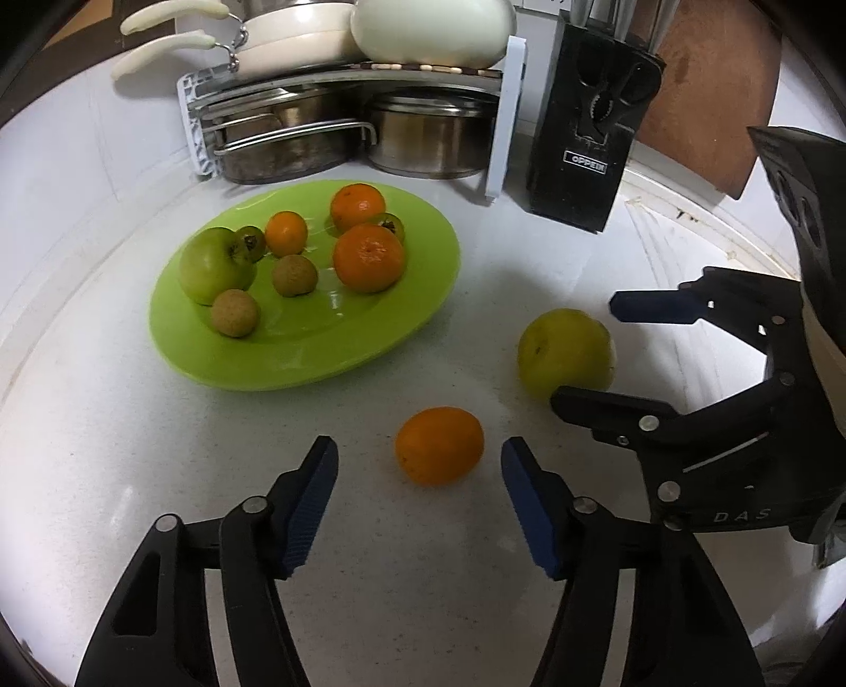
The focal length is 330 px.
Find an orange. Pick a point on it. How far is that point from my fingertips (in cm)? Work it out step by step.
Where the fingertips would meet: pixel (418, 443), depth ≈ 13.1 cm
Orange: pixel (439, 444), depth ≈ 11.9 cm
Forward = object depth - fingertip depth = 11.9 - 13.1 = -1.2 cm
Right of the fingertips ≈ 0.8 cm
Down from the fingertips ≈ -0.2 cm
Distance = √(forward² + right² + down²) = √((-1.2)² + 0.8² + (-0.2)²) = 1.5 cm
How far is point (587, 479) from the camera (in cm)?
13.6
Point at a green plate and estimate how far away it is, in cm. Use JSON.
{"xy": [318, 335], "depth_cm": 16.6}
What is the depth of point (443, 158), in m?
0.30
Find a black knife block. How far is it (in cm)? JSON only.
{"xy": [588, 156], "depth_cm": 22.4}
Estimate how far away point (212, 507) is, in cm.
11.8
